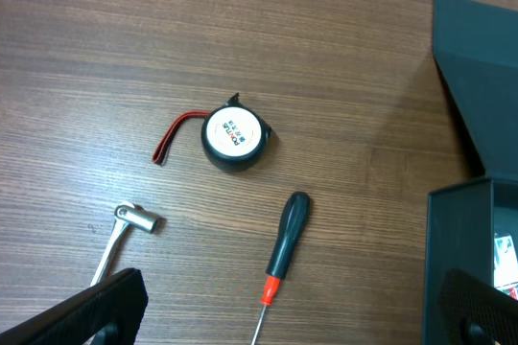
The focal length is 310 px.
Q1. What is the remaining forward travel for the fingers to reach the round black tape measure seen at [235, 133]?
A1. 174 mm.

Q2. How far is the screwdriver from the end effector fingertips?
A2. 173 mm.

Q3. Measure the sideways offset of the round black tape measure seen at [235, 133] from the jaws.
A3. Left 49 mm.

